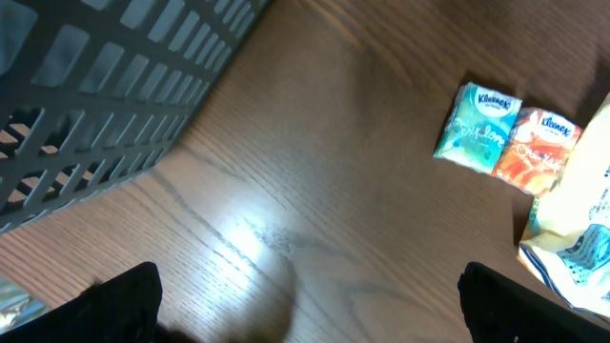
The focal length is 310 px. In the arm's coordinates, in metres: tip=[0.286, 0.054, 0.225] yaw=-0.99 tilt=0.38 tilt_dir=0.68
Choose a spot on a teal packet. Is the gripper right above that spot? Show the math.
Teal packet: at (486, 110)
Where the gripper would land: (314, 186)
Error right in the picture ~ 0.156 m
Error up in the picture ~ 0.078 m
Picture right, in the arm's axes = (cos(yaw), sin(yaw)) = (cos(-0.99), sin(-0.99)) = (0.549, -0.836)
Picture up, in the arm's axes = (-sin(yaw), cos(yaw)) = (0.836, 0.549)
Move = error right * picture right + error up * picture up = 0.156 * (0.549, -0.836) + 0.078 * (0.836, 0.549) = (0.151, -0.088) m
New position = tip + move = (0.286, 0.054) + (0.151, -0.088) = (0.437, -0.034) m
Length of the move = sqrt(0.151**2 + (-0.088)**2) = 0.175 m
Lined up (within 0.02 m)? 0.175 >= 0.02, so no
